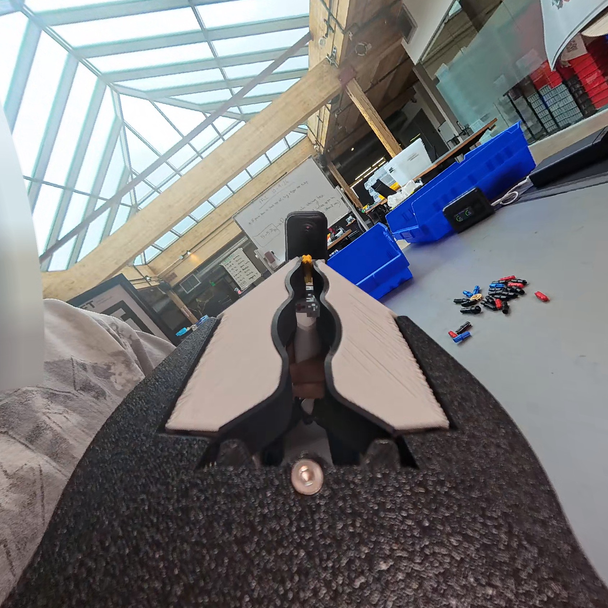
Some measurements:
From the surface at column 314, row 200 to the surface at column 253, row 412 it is 2.68 metres.
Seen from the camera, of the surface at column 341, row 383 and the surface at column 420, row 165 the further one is the surface at column 420, row 165.
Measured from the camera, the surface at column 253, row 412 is 0.07 metres away.
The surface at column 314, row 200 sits 2.56 metres from the camera.
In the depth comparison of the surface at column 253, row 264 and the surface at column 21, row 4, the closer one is the surface at column 253, row 264.
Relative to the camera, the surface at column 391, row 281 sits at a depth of 0.54 metres.
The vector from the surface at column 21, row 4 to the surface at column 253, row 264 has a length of 4.97 metres.
